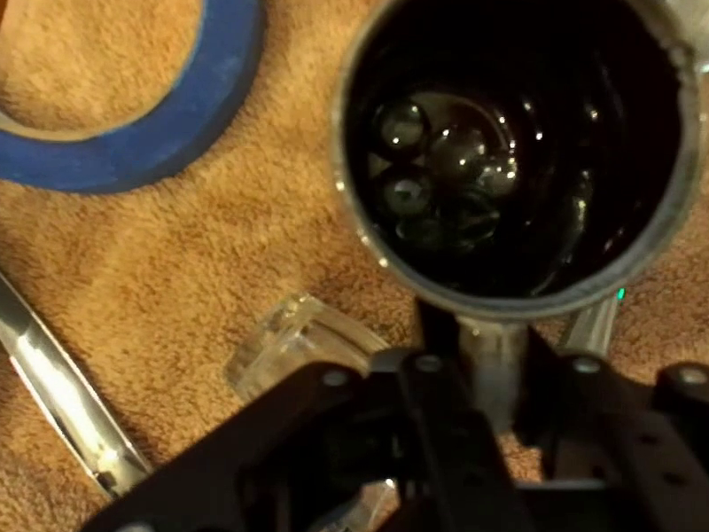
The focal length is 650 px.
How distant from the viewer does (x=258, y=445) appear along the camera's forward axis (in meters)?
0.101

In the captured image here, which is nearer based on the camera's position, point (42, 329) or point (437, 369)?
point (437, 369)

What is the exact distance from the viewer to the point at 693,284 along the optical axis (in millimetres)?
227

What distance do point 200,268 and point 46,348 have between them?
0.174 ft

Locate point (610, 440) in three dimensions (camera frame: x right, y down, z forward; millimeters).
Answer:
(38, 26, 97)

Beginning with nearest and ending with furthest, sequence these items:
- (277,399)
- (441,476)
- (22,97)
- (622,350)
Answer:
1. (441,476)
2. (277,399)
3. (22,97)
4. (622,350)

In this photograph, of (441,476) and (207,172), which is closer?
(441,476)

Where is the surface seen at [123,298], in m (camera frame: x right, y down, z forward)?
(-0.072, 0.010, 0.201)

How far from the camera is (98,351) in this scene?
20.2cm

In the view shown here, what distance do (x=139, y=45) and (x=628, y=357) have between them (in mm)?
190

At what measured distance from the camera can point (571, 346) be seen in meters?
0.215

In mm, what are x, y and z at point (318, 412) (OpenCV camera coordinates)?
(-6, 25, 111)

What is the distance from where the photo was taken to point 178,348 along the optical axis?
0.204 meters

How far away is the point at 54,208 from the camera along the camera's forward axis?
0.655 ft

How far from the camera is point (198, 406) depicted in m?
0.208

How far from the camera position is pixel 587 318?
216 millimetres

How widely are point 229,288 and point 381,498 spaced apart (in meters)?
0.083

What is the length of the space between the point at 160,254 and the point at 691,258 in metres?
0.178

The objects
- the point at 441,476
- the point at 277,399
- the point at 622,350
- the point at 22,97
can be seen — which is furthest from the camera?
the point at 622,350

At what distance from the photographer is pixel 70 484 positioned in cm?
20.2

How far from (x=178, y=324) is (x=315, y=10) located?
108mm

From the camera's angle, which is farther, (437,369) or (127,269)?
(127,269)

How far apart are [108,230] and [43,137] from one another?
36 millimetres
